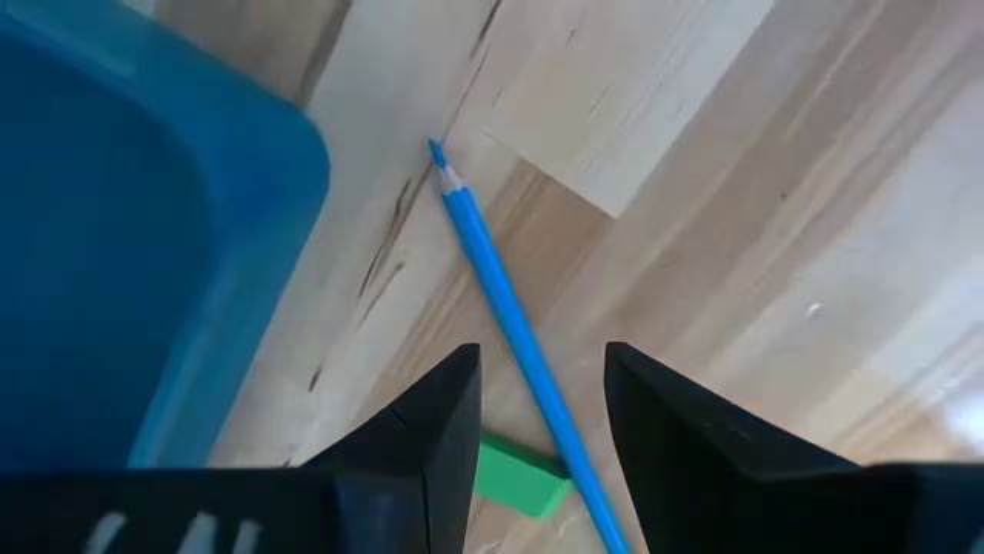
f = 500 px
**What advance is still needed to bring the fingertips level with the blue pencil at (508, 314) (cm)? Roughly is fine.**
4

